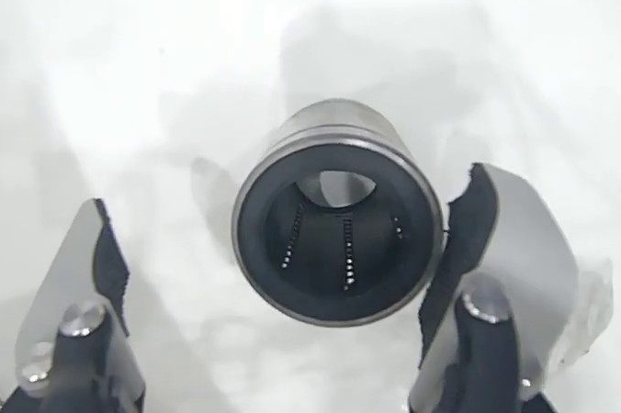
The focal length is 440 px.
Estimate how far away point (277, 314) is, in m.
0.198
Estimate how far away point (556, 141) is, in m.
0.157
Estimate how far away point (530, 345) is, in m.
0.077
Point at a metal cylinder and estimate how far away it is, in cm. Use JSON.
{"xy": [342, 154], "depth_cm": 9.4}
